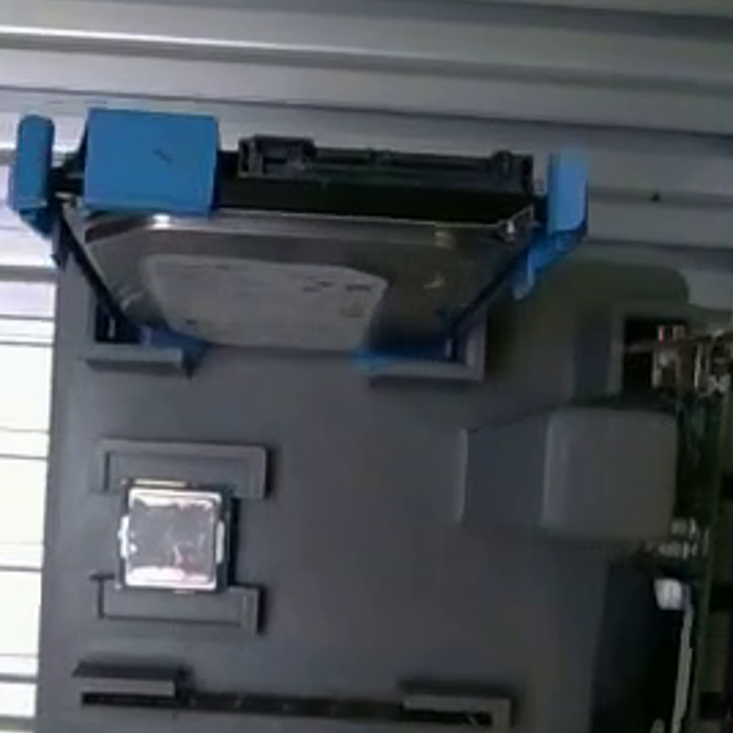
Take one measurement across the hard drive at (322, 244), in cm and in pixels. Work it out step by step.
Physical size ≈ 11.5 cm
Edge pixels: (24, 215), (547, 266)
Size in the image = √((547 - 24)² + (266 - 215)²) = 525 px
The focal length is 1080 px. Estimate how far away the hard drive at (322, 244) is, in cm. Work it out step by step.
Distance from the camera = focal length · physical size / size in the image = 1080 · 11.5 / 525 = 23.7 cm
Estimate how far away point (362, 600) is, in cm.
36.9
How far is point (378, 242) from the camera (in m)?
0.23
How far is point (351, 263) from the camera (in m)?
0.24
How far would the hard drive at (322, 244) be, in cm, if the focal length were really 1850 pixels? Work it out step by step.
Distance from the camera = focal length · physical size / size in the image = 1850 · 11.5 / 525 = 40.5 cm
